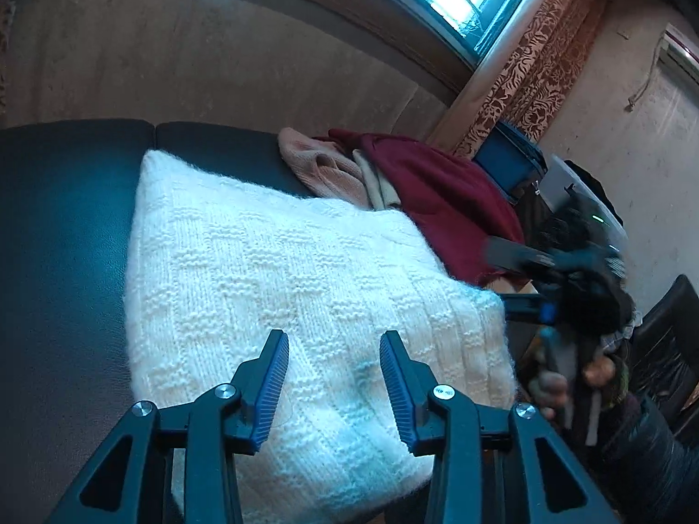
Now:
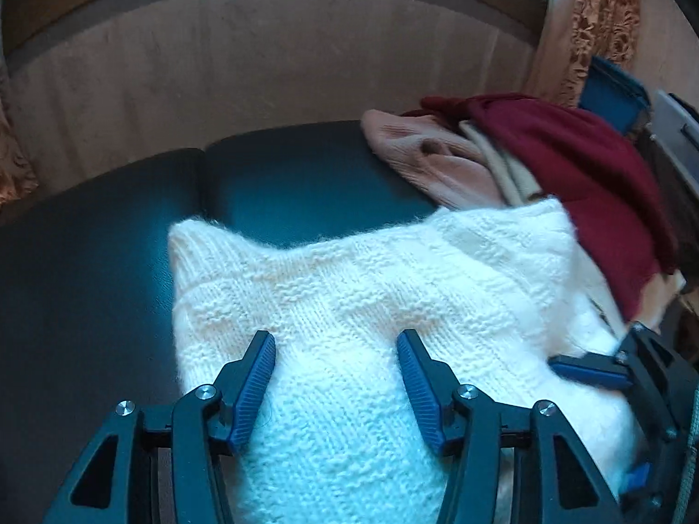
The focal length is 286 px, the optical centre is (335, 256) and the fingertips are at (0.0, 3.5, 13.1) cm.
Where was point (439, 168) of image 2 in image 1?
[326, 176]
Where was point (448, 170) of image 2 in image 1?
[333, 178]
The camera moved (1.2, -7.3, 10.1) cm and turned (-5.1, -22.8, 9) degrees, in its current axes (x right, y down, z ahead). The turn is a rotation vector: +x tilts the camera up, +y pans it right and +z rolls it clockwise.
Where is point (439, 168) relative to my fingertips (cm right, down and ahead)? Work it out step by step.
Match in image 1: (326, 176)
Lens distortion: too large to triangulate
Estimated depth ~ 31.3 cm
Right of the camera ~ 12.4 cm
Down from the camera ~ -10.5 cm
Offset = (right, down, depth) - fingertips = (12.4, -10.5, 31.3) - (0.0, 3.5, 13.1) = (12.4, -14.0, 18.2) cm
Between the fingers? no
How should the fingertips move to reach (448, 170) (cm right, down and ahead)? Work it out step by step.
Match in image 1: (333, 178)
Lens distortion: too large to triangulate
Estimated depth ~ 31.3 cm
Right of the camera ~ 13.6 cm
Down from the camera ~ -10.4 cm
Offset = (right, down, depth) - fingertips = (13.6, -10.4, 31.3) - (0.0, 3.5, 13.1) = (13.6, -13.9, 18.2) cm
Between the fingers? no
